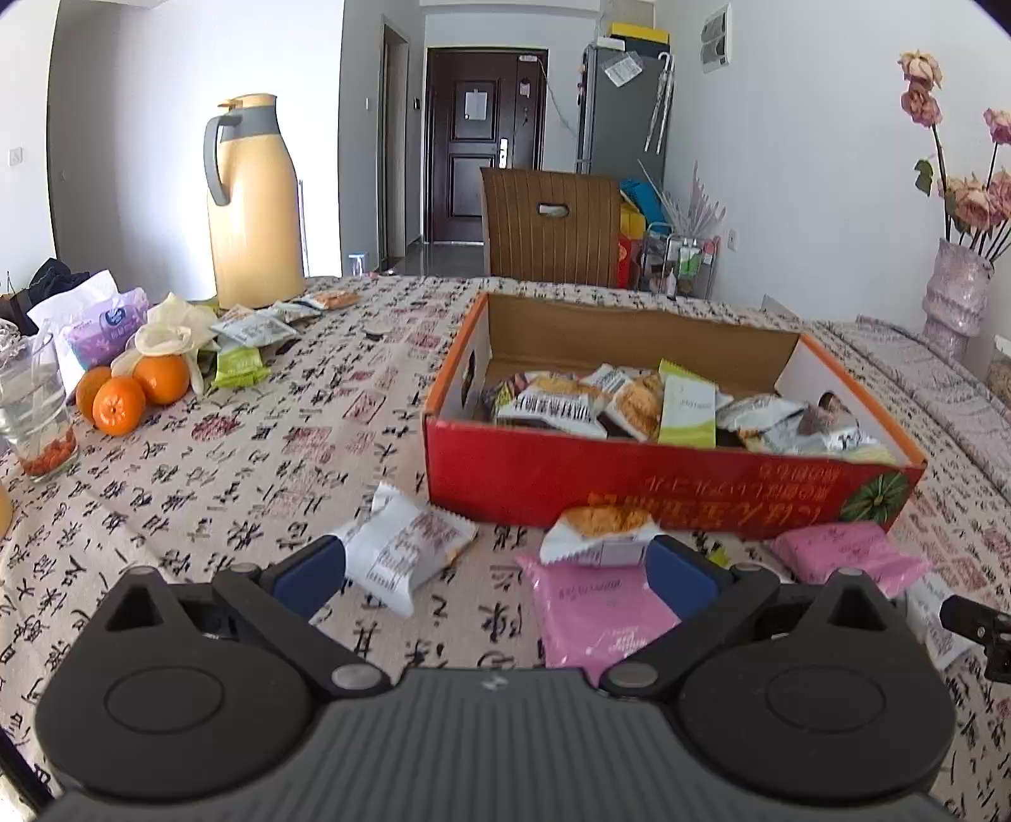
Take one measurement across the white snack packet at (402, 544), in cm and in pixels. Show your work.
Physical size ≈ 4.5 cm
Edges: (368, 516), (437, 573)
Size in the image = √((437 − 368)² + (573 − 516)²) = 89 px
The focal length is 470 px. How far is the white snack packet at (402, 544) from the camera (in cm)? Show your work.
Distance from the camera = focal length × physical size / size in the image = 470 × 4.5 / 89 = 23.8 cm
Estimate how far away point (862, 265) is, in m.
0.918
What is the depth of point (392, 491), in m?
0.265
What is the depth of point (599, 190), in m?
1.158
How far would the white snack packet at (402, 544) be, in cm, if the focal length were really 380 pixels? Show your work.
Distance from the camera = focal length × physical size / size in the image = 380 × 4.5 / 89 = 19.2 cm
